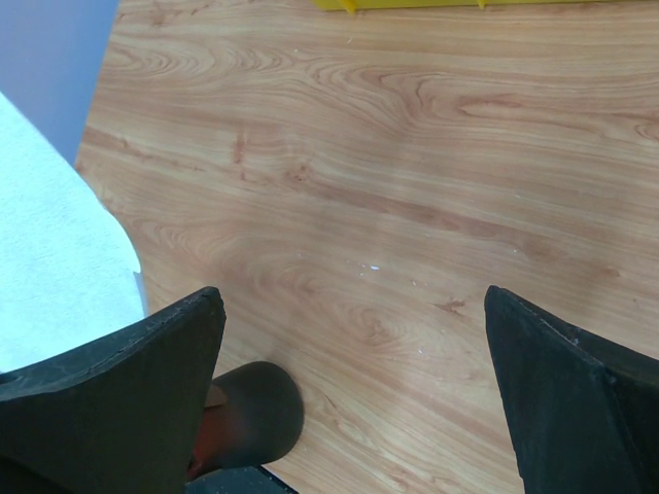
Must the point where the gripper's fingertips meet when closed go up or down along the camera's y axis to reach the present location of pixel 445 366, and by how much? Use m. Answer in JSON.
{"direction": "down", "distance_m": 0.075}

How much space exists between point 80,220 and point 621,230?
30.6 cm

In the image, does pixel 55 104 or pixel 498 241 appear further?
pixel 55 104

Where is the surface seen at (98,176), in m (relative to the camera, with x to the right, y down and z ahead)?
(-0.317, -0.097, 0.623)

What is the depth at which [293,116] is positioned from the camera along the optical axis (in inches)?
17.51

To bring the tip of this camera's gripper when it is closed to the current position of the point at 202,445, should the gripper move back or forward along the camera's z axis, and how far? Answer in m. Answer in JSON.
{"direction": "forward", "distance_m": 0.162}

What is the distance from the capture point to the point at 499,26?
34.0cm

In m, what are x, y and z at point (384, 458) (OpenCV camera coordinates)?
(0.045, 0.170, 0.353)

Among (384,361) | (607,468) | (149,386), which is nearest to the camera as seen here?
(607,468)

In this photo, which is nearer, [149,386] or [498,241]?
[149,386]

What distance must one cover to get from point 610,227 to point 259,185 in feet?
1.038

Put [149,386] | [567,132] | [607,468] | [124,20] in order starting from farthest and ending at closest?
[124,20], [567,132], [149,386], [607,468]

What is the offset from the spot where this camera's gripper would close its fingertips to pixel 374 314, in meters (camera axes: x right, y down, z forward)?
(0.036, 0.040, 0.222)

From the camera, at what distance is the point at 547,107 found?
31.4 centimetres

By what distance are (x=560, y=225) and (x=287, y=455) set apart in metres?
0.303

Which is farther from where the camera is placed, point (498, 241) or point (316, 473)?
point (316, 473)

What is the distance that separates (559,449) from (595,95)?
289 millimetres

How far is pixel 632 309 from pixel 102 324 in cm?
29.7

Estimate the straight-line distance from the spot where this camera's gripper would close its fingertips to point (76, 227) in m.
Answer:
0.078

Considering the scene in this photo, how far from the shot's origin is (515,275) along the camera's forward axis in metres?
0.313

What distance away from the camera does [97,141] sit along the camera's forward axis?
635 millimetres

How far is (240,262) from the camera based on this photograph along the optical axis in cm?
46.1

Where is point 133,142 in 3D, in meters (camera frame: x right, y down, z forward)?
(-0.255, -0.136, 0.589)

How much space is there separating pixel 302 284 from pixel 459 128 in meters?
0.196

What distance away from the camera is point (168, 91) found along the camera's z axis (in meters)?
0.561

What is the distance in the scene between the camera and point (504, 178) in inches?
12.80

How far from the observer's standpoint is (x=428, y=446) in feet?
1.097
